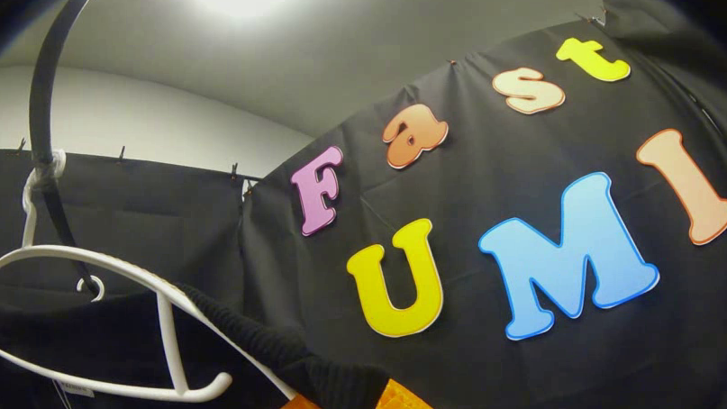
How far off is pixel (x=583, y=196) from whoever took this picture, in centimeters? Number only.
47
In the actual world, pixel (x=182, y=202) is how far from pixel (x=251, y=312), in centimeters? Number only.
61
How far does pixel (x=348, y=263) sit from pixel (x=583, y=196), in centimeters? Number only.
64
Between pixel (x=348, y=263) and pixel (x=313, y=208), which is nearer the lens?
pixel (x=348, y=263)
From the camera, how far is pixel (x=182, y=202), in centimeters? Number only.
107
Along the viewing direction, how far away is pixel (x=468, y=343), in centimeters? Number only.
50
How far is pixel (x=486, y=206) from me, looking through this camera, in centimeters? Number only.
62
